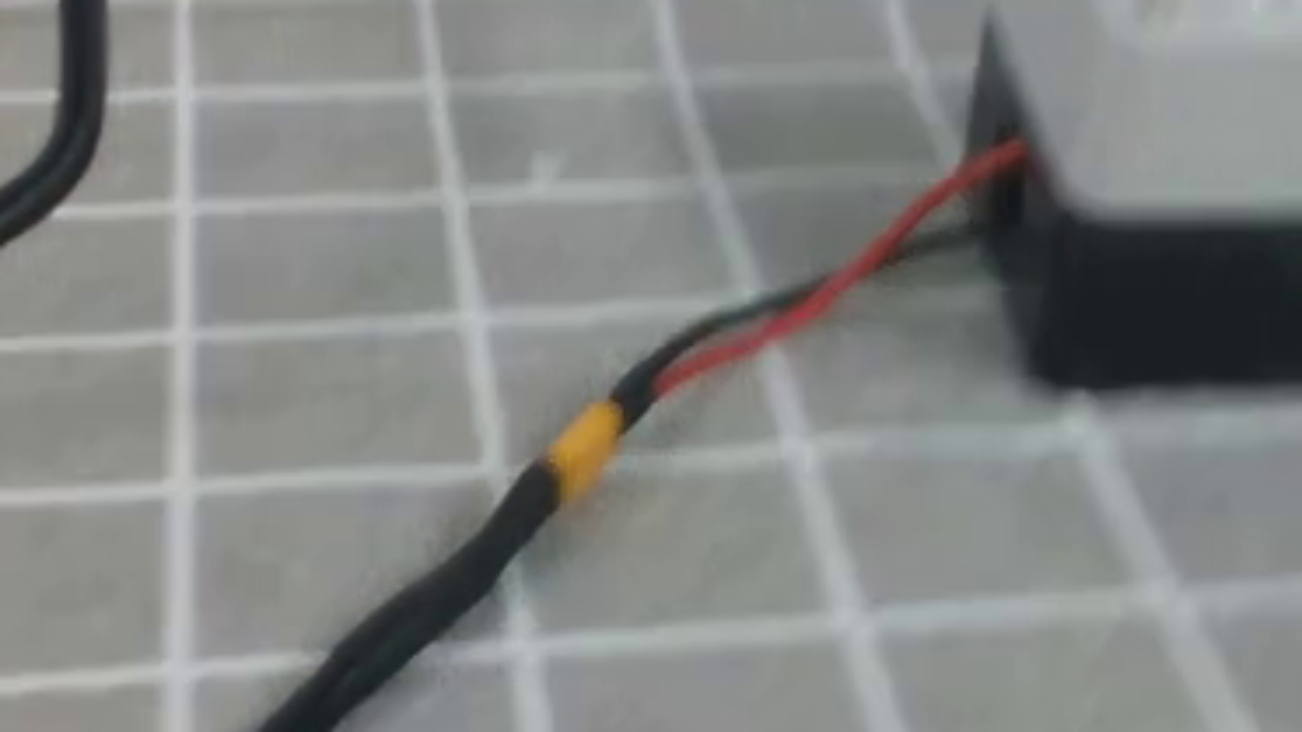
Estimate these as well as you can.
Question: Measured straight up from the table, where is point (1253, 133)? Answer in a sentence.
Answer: It's 0.050 meters up.

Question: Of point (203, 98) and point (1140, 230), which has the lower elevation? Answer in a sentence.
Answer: It's point (203, 98).

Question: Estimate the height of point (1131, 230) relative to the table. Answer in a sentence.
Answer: It's 0.033 meters up.

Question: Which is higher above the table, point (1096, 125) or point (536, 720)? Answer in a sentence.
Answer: It's point (1096, 125).

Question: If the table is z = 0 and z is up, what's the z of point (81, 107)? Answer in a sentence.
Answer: Its height is 0.051 meters.

